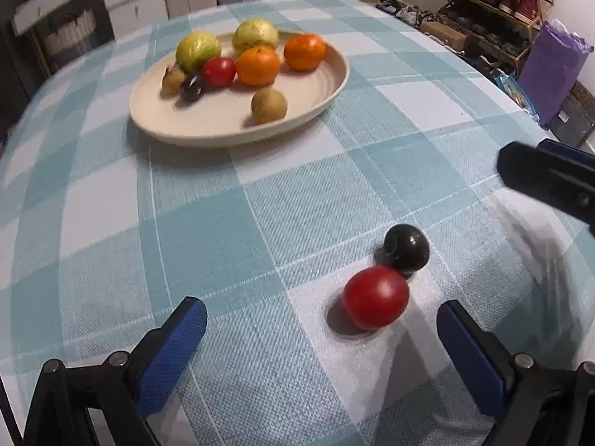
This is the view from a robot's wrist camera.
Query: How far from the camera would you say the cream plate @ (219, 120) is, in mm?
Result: 204
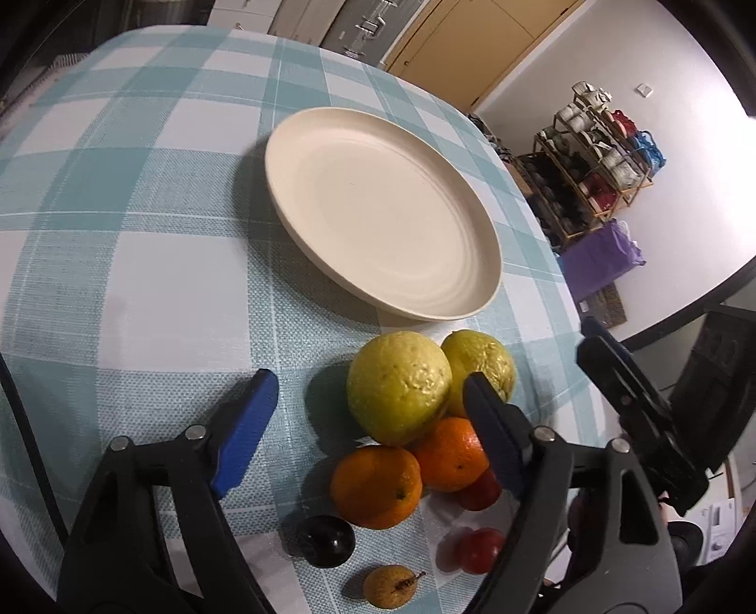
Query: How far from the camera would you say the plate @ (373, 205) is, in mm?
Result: 207
